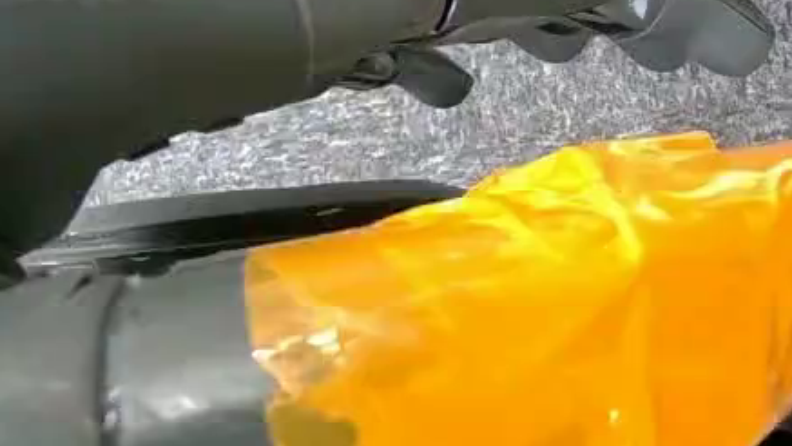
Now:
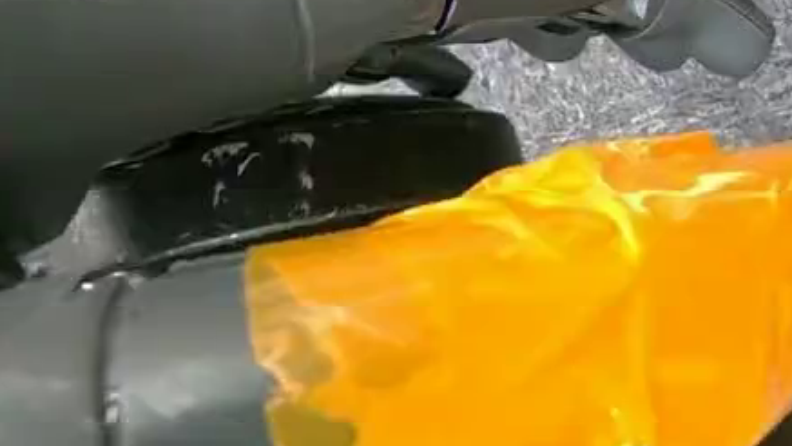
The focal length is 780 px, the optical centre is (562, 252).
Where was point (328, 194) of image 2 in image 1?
hidden
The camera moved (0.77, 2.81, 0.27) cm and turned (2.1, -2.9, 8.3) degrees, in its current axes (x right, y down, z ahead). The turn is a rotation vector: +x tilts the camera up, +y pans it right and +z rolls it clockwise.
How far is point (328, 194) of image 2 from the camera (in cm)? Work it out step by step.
Same point in image 1: hidden, so can't triangulate
Depth by eye ≈ 11.8 cm
